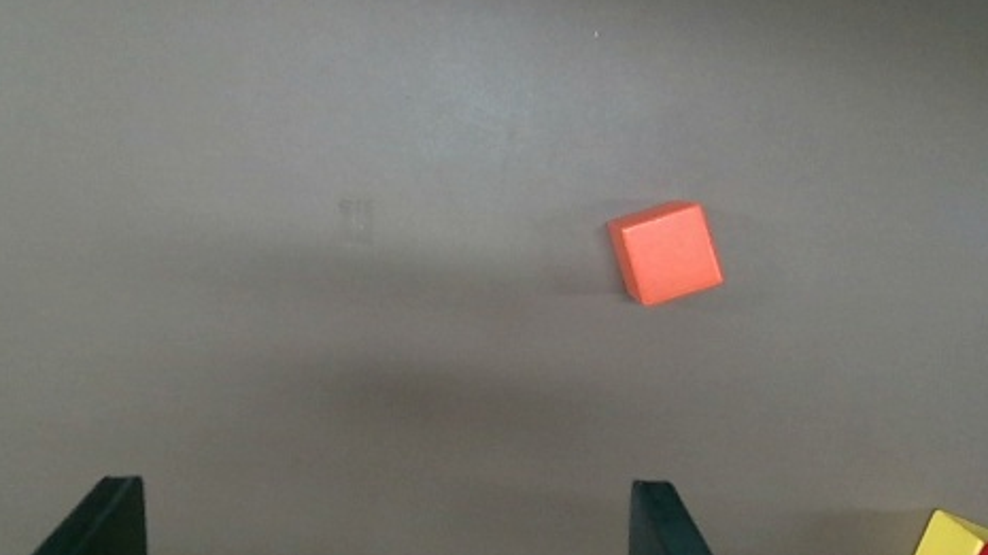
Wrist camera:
To get to the orange cube at <663, 247> in this view, which way must the yellow block at <952, 541> slide, left or right? -> left
If the fingers spread to 11 cm, is the orange cube at <663, 247> narrow enough for them? Yes or no? -> Yes
Using the orange cube at <663, 247> as the origin, is the yellow block at <952, 541> up or down along the image's vertical axis? -> down
